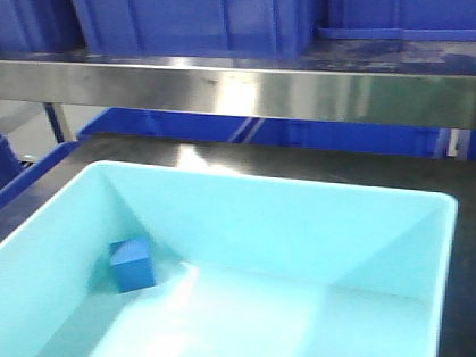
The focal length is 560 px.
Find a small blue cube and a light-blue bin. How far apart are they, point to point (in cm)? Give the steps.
Small blue cube: pixel (132, 267), depth ~ 50.5 cm
Light-blue bin: pixel (309, 274), depth ~ 50.3 cm
Difference across the image ~ 15.9 cm
Depth difference = 50.5 - 50.3 = 0.2 cm
Total distance = sqrt(difference across the image**2 + depth difference**2) = sqrt(15.9**2 + 0.2**2) = 15.9 cm
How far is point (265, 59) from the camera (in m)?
0.707
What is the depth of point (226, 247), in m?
0.520
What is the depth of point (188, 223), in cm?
52.1
